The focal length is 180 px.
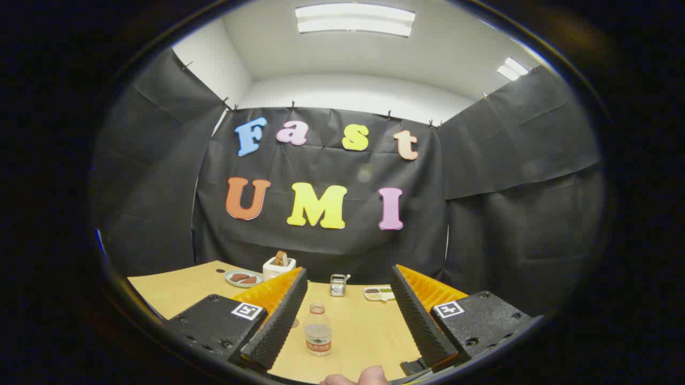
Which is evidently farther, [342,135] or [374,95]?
[374,95]

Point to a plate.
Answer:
(243,278)

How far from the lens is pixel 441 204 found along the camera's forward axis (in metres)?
1.09

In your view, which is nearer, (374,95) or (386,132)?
(386,132)

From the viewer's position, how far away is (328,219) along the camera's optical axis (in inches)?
40.62

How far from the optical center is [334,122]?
124.5 centimetres

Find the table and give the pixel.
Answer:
[369, 331]

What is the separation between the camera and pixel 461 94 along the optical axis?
6.205ft

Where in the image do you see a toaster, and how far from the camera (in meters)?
[276, 270], 0.618 meters

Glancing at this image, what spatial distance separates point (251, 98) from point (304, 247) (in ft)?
7.75

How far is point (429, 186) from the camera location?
3.707 ft

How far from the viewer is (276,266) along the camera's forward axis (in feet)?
2.11

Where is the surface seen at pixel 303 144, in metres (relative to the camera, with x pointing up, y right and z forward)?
(0.446, -0.318, 1.176)

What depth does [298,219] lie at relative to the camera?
1023 mm

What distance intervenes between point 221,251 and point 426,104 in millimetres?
2739

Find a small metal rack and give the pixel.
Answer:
(337, 285)

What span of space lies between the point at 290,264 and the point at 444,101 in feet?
9.08

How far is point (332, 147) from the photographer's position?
1.18m

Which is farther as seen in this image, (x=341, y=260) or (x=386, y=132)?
(x=386, y=132)

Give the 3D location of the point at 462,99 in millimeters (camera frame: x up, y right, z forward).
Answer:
(1817, 1835, 1889)

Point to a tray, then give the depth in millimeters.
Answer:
[379,293], 716 millimeters

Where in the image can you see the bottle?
[318, 330]

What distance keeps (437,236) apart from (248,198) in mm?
1290
